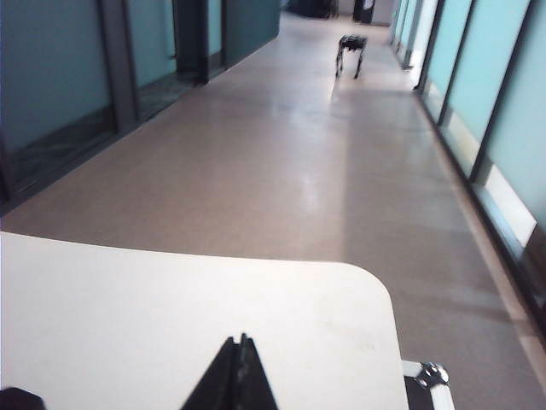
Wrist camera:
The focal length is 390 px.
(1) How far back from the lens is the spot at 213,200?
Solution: 2.09m
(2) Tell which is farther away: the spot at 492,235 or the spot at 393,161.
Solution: The spot at 393,161
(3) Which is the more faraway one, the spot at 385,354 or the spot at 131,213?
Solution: The spot at 131,213
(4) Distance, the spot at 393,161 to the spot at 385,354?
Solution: 2.52m
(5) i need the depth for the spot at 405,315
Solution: 1.43m
